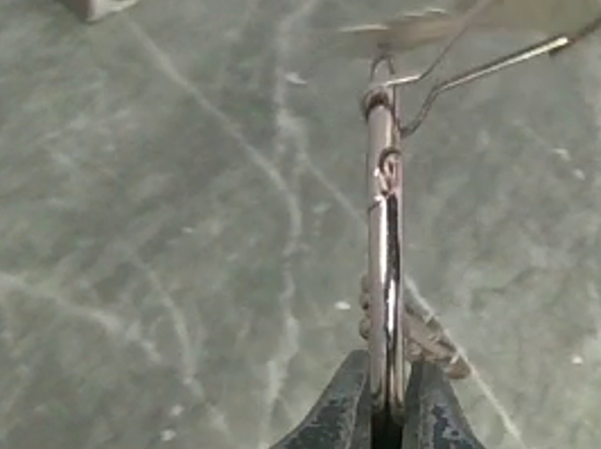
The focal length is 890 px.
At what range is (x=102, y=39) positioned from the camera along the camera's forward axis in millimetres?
465

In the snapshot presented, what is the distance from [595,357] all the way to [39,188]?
25.5cm

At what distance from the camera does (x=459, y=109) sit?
0.475 m

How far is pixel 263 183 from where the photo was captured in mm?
421

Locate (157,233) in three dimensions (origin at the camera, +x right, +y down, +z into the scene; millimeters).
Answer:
(-60, 4, 394)

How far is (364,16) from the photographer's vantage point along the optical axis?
0.511 meters

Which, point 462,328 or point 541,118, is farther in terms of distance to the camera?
point 541,118

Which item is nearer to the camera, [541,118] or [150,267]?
[150,267]

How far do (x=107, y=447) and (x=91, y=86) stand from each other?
0.186m

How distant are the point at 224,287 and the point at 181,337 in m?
0.030

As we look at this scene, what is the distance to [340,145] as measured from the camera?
1.458 feet

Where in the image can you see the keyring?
(385, 238)

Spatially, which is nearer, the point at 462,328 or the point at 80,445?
the point at 80,445

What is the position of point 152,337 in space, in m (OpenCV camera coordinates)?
(-0.057, 0.045, 0.361)

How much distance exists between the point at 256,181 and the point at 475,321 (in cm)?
12.1

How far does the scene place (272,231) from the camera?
40.4cm

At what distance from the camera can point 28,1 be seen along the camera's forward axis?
474 millimetres

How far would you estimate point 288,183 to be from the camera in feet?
1.388
